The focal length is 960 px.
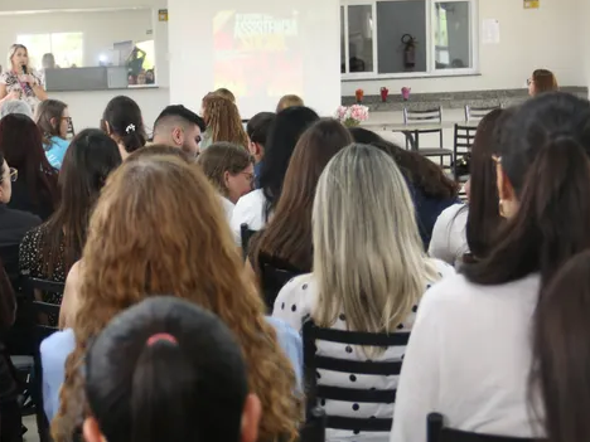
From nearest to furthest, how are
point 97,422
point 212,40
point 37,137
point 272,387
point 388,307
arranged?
point 97,422 → point 272,387 → point 388,307 → point 37,137 → point 212,40

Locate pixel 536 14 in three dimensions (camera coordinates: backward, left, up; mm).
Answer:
(-11114, -2746, 2360)

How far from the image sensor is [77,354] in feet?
5.32

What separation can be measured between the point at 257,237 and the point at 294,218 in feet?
0.48

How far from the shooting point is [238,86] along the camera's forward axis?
10.3 m

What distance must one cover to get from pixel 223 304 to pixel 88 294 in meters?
0.24

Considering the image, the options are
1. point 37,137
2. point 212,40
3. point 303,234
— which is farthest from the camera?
point 212,40

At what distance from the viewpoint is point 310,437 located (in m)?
1.54

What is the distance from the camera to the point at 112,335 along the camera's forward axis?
0.98 metres

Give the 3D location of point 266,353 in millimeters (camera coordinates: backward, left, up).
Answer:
(-1642, 49, -227)

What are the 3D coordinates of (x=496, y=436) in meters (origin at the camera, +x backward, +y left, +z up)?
(-1.43, -0.30, -0.32)

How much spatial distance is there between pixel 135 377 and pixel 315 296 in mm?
1271

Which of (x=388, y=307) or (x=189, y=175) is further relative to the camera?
(x=388, y=307)

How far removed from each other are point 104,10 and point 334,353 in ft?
29.8

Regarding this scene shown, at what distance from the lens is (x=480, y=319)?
148cm

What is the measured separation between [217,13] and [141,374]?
963 cm

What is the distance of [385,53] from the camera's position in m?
11.1

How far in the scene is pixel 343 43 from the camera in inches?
432

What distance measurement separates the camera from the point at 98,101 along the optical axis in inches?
416

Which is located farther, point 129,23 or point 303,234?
point 129,23

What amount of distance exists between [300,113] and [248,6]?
6.64 metres

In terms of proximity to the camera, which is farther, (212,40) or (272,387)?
(212,40)

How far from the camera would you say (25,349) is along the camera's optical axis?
3019 millimetres
